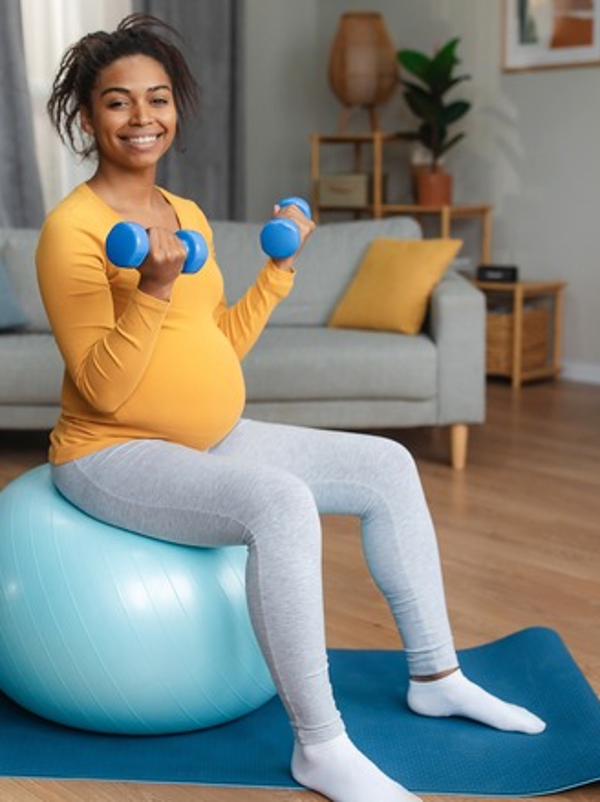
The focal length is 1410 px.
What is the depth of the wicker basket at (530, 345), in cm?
580.9
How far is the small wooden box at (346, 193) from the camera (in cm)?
630.1
